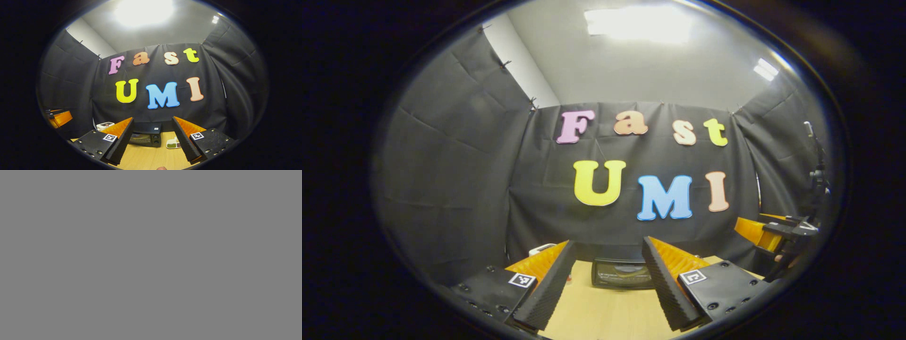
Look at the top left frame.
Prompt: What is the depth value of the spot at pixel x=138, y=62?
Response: It's 998 millimeters away.

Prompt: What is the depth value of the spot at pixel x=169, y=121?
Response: It's 738 millimeters away.

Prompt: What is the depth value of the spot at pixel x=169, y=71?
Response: It's 876 millimeters away.

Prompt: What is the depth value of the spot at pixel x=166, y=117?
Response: It's 756 millimeters away.

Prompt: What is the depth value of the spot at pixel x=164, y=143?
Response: It's 449 millimeters away.

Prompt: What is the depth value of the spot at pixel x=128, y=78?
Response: It's 961 millimeters away.

